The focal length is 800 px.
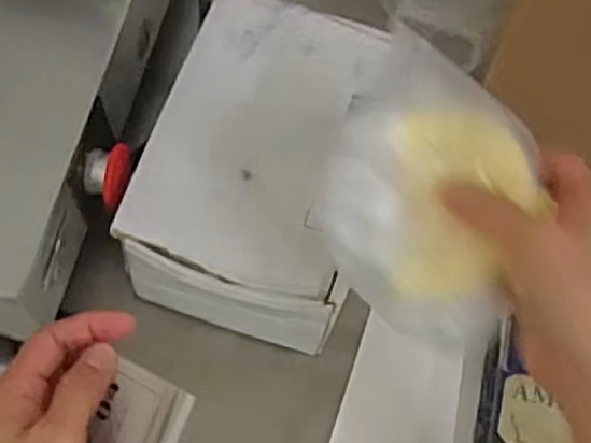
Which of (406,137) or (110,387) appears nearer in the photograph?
(110,387)

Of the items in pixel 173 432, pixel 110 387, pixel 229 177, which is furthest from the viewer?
pixel 229 177

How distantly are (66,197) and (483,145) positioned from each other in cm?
23.6

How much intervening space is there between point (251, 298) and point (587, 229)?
19.5 cm

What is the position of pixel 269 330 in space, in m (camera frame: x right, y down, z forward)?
(-0.017, 0.070, 0.510)

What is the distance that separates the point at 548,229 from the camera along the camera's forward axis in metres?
0.34

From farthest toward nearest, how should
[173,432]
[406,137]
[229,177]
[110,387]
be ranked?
[229,177] > [406,137] > [110,387] > [173,432]

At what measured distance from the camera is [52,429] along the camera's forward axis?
0.999 ft

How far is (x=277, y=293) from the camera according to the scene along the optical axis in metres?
0.47

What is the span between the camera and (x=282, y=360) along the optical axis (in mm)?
531

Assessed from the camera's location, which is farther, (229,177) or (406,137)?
(229,177)

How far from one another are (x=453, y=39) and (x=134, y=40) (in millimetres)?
224

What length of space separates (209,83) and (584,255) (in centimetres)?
26.1

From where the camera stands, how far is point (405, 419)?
51.1 centimetres

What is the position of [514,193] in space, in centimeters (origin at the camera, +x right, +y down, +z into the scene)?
(10.0, -1.2, 37.7)

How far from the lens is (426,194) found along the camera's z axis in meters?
0.39

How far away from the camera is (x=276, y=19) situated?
542 mm

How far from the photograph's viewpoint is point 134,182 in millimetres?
474

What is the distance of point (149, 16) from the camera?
1.859ft

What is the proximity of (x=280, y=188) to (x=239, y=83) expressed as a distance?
0.07 meters

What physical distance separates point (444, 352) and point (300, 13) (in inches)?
9.50

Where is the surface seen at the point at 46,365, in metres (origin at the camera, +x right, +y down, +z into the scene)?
(-0.108, 0.062, 0.338)
